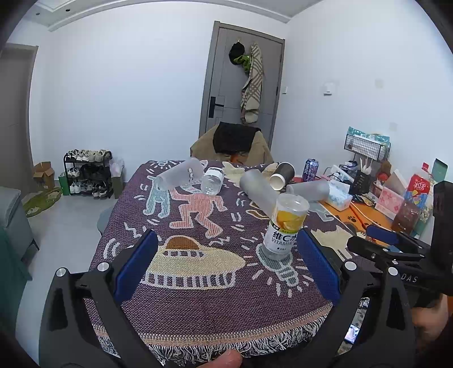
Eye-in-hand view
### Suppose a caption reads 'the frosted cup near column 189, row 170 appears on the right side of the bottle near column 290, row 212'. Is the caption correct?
No.

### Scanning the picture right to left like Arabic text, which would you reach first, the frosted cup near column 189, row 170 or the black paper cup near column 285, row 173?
The black paper cup.

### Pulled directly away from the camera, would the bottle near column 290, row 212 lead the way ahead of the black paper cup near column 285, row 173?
No.

